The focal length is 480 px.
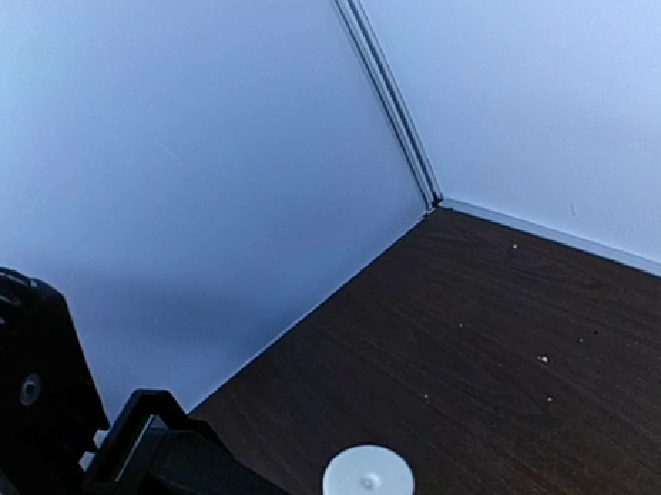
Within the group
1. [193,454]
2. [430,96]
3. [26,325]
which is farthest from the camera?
[430,96]

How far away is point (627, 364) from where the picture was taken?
0.430 metres

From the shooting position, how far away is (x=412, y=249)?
76.9 centimetres

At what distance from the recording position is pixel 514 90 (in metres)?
0.574

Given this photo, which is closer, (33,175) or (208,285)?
(33,175)

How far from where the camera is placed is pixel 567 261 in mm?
589

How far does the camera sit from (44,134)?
0.552 metres

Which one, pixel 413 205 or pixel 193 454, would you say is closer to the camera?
pixel 193 454

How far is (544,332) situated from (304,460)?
0.320 m

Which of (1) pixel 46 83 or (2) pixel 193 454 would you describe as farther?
(1) pixel 46 83

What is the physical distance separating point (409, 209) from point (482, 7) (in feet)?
1.424

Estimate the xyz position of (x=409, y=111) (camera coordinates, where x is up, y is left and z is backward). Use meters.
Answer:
(0.234, -0.134, -0.801)

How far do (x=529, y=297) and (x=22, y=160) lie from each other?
681 mm

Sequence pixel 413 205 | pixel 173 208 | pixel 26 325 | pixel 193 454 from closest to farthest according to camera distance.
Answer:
pixel 26 325 → pixel 193 454 → pixel 173 208 → pixel 413 205

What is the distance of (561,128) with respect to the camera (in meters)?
0.544

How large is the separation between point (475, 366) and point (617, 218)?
0.268 metres

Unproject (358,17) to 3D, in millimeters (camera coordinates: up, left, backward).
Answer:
(371, -42, -720)

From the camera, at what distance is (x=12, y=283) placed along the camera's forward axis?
80 mm

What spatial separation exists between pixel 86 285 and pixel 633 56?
734mm

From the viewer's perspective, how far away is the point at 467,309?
0.608 meters

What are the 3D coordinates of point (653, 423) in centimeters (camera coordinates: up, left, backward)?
(-16.6, -30.5, -36.5)

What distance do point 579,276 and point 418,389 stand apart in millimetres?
251

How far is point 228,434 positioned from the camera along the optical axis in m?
0.618
